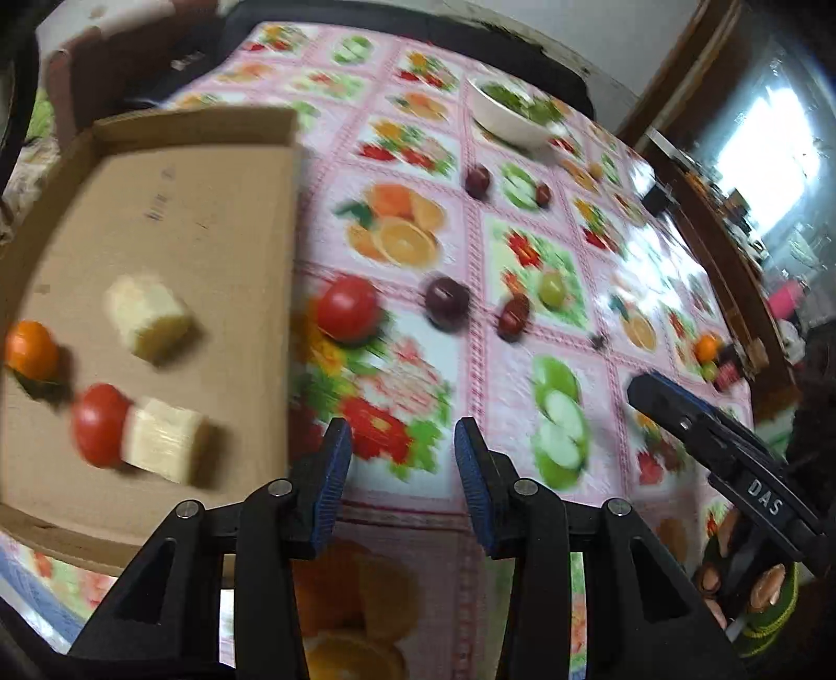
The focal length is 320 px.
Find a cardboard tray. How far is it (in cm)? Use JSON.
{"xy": [173, 220], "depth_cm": 15.0}
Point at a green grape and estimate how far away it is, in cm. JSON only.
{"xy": [552, 288], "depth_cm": 20.3}
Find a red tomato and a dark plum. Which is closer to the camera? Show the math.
Red tomato: at (346, 309), depth ≈ 14.0 cm
Dark plum: at (447, 301), depth ≈ 16.3 cm
Comparison: 14.0 < 16.3
Closer: red tomato
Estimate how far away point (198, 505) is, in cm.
6.4
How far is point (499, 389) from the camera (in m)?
0.169
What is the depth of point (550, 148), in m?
0.379
